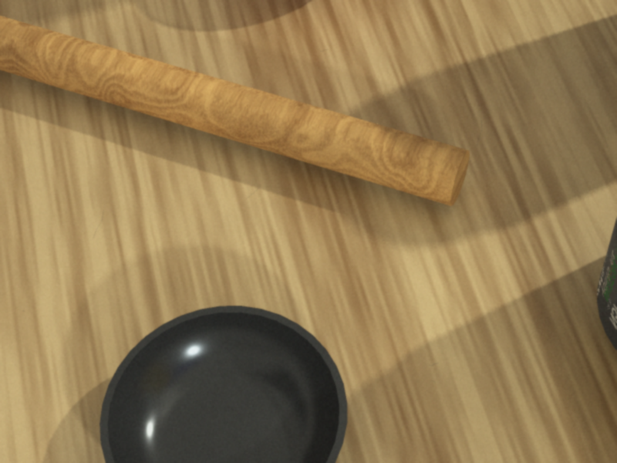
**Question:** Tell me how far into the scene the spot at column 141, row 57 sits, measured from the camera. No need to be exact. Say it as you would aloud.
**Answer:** Fifty-three centimetres.

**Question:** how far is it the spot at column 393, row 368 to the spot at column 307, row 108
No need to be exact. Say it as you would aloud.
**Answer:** Twelve centimetres.

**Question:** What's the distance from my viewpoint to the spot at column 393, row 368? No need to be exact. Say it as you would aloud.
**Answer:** Forty-seven centimetres.

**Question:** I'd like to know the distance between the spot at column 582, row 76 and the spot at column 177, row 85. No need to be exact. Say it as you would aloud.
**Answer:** Nineteen centimetres.

